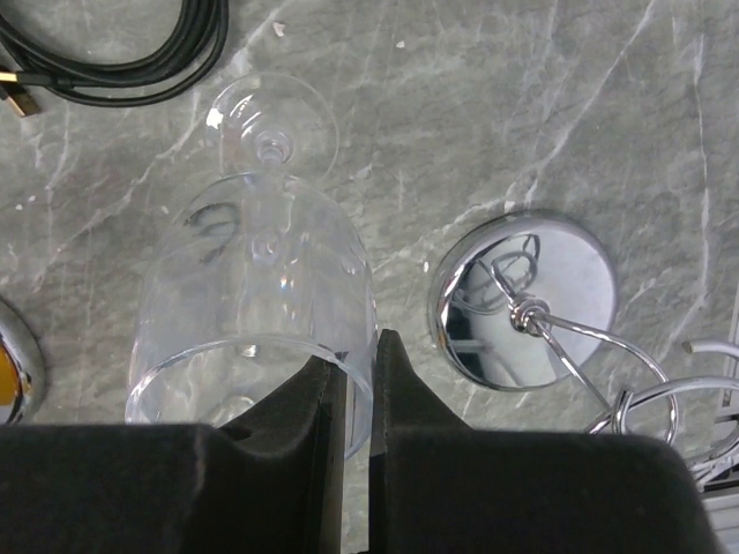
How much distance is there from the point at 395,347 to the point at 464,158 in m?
0.254

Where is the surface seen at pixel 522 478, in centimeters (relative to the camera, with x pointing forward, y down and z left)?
(3.1, 1.3, -1.0)

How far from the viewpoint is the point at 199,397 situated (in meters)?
0.137

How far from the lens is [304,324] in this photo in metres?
0.123

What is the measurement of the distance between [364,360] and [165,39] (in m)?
0.281

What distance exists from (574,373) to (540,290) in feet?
0.273

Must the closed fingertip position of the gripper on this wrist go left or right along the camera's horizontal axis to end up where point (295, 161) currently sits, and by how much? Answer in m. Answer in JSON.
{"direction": "left", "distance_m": 0.049}

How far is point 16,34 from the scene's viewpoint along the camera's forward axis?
28.8cm

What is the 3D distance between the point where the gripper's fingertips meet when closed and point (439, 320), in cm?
23.3

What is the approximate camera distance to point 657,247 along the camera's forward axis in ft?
1.269

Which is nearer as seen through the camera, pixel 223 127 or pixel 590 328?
pixel 223 127

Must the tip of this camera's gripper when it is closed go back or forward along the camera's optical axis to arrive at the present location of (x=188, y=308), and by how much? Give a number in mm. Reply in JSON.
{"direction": "back", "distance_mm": 27}

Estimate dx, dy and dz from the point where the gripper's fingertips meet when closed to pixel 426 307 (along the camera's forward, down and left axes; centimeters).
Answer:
(24.0, 0.6, -4.6)

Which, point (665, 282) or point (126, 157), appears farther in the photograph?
point (665, 282)

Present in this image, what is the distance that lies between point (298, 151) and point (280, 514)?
0.310 metres

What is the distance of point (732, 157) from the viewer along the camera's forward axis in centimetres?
36.5

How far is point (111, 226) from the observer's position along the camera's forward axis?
347 millimetres

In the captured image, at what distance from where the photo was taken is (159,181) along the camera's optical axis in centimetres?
33.9

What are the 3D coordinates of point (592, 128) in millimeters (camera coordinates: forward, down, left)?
(349, -105, -159)

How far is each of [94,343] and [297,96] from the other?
0.236 metres

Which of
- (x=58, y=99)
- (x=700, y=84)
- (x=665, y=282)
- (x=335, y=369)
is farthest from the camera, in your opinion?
(x=665, y=282)

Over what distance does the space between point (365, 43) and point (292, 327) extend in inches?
10.04

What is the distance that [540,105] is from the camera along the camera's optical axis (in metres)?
0.340

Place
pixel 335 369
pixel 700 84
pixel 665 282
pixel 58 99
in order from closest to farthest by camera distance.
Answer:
pixel 335 369, pixel 58 99, pixel 700 84, pixel 665 282

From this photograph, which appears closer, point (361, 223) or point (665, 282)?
point (361, 223)

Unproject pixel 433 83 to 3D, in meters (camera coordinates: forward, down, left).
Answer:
(0.330, -0.128, -0.043)

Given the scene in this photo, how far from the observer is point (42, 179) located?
332 mm
